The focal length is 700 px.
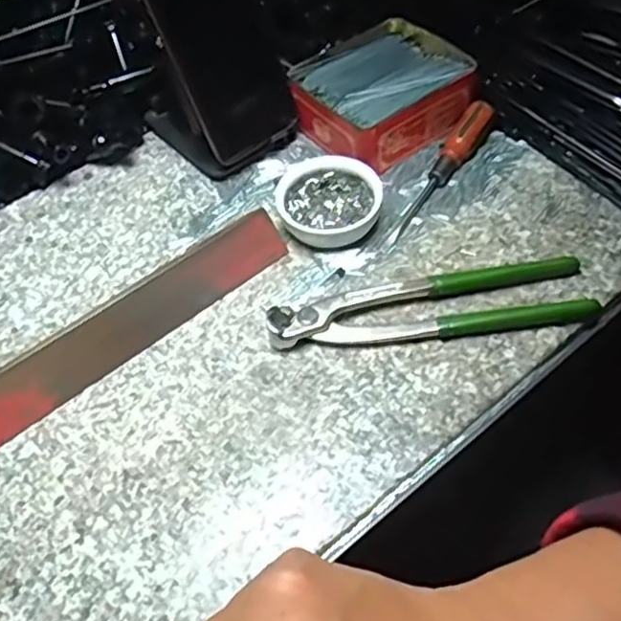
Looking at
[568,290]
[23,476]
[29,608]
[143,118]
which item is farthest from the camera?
[143,118]

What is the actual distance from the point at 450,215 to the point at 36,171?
12.51 inches

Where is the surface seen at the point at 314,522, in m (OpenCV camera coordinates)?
(0.002, 0.108, 0.370)

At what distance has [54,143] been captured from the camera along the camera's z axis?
1.699 feet

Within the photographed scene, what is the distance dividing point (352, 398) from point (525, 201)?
0.20 m

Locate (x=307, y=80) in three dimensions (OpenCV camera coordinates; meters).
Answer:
(-0.002, -0.178, 0.528)

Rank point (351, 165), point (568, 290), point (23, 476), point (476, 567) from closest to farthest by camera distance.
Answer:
point (23, 476)
point (568, 290)
point (351, 165)
point (476, 567)

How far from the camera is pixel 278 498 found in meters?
0.38

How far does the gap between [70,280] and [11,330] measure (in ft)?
0.16

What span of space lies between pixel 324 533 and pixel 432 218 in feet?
0.76

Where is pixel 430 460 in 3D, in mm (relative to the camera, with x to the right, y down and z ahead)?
(65, 81, 390)

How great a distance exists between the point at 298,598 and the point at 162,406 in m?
0.22

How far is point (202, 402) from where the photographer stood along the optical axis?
0.42 m

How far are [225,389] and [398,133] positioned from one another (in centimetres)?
22.9

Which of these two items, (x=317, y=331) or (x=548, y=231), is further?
(x=548, y=231)

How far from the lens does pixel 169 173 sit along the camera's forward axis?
0.54 m

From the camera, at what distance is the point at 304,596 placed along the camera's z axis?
0.726 ft

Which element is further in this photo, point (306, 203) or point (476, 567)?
point (476, 567)

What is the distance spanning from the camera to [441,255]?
474 millimetres

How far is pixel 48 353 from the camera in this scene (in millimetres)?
417

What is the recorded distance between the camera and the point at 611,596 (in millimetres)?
256

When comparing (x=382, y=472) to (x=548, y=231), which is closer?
(x=382, y=472)

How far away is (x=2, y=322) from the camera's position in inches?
18.26
